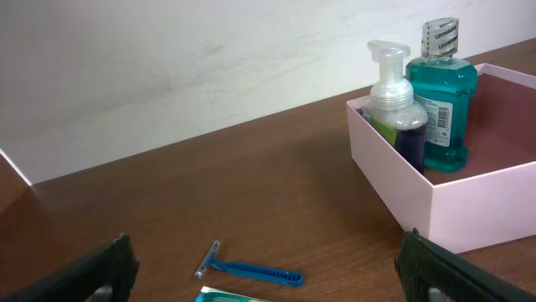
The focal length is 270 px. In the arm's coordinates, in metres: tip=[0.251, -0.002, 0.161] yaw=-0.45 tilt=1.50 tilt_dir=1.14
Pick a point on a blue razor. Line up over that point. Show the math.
Blue razor: at (265, 273)
Where the gripper would land: below the picture
Gap right in the picture ≈ -0.045 m
Gap up in the picture ≈ 0.112 m
Picture right, in the arm's axes = (cos(yaw), sin(yaw)) = (cos(-0.45), sin(-0.45)) = (0.900, -0.435)
Picture up, in the arm's axes = (-sin(yaw), cos(yaw)) = (0.435, 0.900)
Move = gap right · picture right + gap up · picture up = -0.045 · (0.900, -0.435) + 0.112 · (0.435, 0.900) = (0.008, 0.120) m
New position = tip + move = (0.251, -0.002) + (0.008, 0.120) = (0.259, 0.118) m
Length of the move = √(0.008² + 0.120²) = 0.120 m
Lined up already (within 0.02 m)? 0.120 ≥ 0.02, so no
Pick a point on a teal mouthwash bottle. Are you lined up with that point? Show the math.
Teal mouthwash bottle: at (441, 75)
Where the gripper would land: below the picture
Gap right in the picture ≈ 0.173 m
Gap up in the picture ≈ 0.210 m
Picture right, in the arm's axes = (cos(yaw), sin(yaw)) = (cos(-0.45), sin(-0.45)) = (0.900, -0.435)
Picture up, in the arm's axes = (-sin(yaw), cos(yaw)) = (0.435, 0.900)
Move = gap right · picture right + gap up · picture up = 0.173 · (0.900, -0.435) + 0.210 · (0.435, 0.900) = (0.247, 0.114) m
New position = tip + move = (0.251, -0.002) + (0.247, 0.114) = (0.498, 0.112) m
Length of the move = √(0.247² + 0.114²) = 0.272 m
Lined up (within 0.02 m)? 0.272 ≥ 0.02, so no
